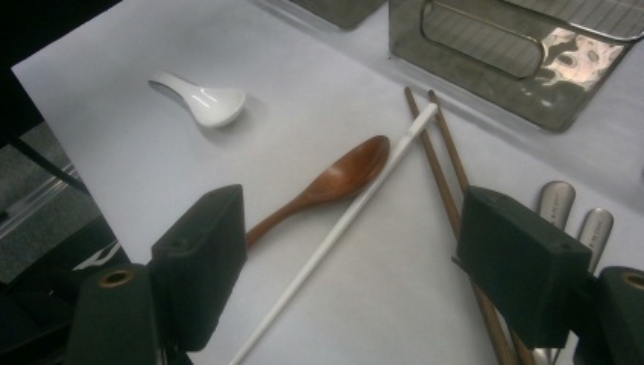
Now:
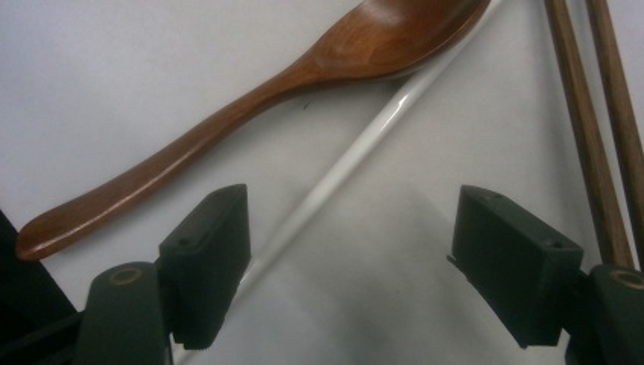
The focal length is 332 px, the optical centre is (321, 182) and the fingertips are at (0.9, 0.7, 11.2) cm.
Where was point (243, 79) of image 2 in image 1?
[273, 207]
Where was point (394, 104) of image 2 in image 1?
[349, 211]
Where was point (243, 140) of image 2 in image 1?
[273, 239]
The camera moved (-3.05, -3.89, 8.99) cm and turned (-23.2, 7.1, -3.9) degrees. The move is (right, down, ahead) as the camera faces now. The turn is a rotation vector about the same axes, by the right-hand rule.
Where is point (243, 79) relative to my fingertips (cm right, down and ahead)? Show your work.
In image 1: (273, 207)
Lens distortion: small
With the camera's turn undone = (273, 207) rotated by (23.2, -7.1, 3.9) degrees = (229, 62)
Shift in y = 62 − 79 = -17 px
Pixels from centre = 62 − 182 = -120 px
Depth = (focal length × move down − pixels from centre × move ahead) ÷ shift = (332 × (-3.89) − (-120) × 8.99) ÷ (-17) = (-1291.48 − (-1078.8)) ÷ (-17) = -212.68 ÷ (-17) = 12.5 cm
Right of the camera = (x − centre x) × depth ÷ focal length = (243 − 321) × 12.5 ÷ 332 = -2.9 cm
Down from the camera = (y − centre y) × depth ÷ focal length = (79 − 182) × 12.5 ÷ 332 = -3.9 cm
Offset = (right, down, depth) − fingertips = (-2.9, -3.9, 12.5) − (0.9, 0.7, 11.2) = (-3.8, -4.6, 1.3) cm
Between the fingers? no
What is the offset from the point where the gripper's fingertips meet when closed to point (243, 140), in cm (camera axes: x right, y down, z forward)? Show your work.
In image 1: (273, 239)
Lens distortion: small
With the camera's turn undone = (273, 239) rotated by (23.2, -7.1, 3.9) degrees = (229, 97)
Shift in y = 97 − 140 = -43 px
Pixels from centre = 97 − 182 = -85 px
Depth = (focal length × move down − pixels from centre × move ahead) ÷ shift = (332 × (-3.89) − (-85) × 8.99) ÷ (-43) = (-1291.48 − (-764.15)) ÷ (-43) = -527.33 ÷ (-43) = 12.3 cm
Right of the camera = (x − centre x) × depth ÷ focal length = (243 − 321) × 12.3 ÷ 332 = -2.9 cm
Down from the camera = (y − centre y) × depth ÷ focal length = (140 − 182) × 12.3 ÷ 332 = -1.6 cm
Offset = (right, down, depth) − fingertips = (-2.9, -1.6, 12.3) − (0.9, 0.7, 11.2) = (-3.8, -2.3, 1.1) cm
Between the fingers? no
